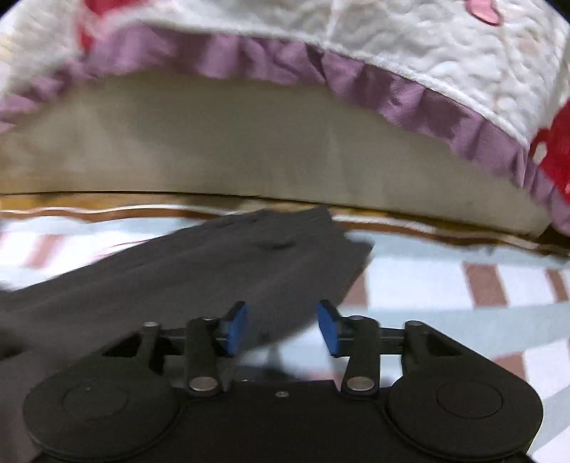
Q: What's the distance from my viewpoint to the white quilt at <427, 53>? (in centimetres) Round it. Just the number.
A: 18
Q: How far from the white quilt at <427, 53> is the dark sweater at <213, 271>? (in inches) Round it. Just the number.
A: 12
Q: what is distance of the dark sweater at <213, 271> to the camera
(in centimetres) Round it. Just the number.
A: 25
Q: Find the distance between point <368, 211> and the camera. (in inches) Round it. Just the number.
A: 14
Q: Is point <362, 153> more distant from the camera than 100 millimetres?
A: Yes
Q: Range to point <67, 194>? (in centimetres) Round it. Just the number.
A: 36
